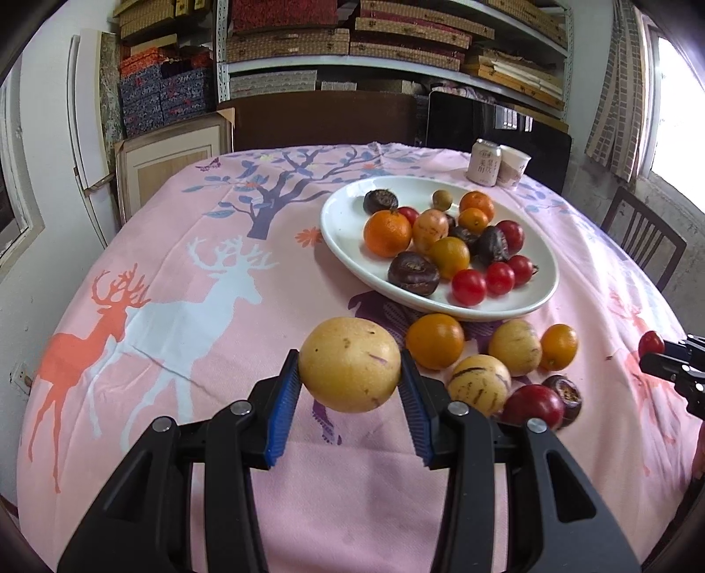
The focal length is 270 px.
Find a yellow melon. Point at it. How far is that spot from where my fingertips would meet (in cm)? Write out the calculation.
Where the fingertips would meet: at (348, 361), depth ≈ 13.1 cm
Yellow melon: at (350, 365), depth ≈ 9.7 cm
Ahead = object depth - fingertip depth = 9.7 - 13.1 = -3.4 cm
Right of the fingertips ≈ 0.1 cm
Down from the fingertips ≈ -0.7 cm
Straight-line distance = sqrt(ahead^2 + right^2 + down^2) = sqrt((-3.4)^2 + 0.1^2 + (-0.7)^2) = 3.5 cm
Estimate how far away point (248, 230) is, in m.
0.29
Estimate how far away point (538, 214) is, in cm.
38.9
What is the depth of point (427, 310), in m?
0.18
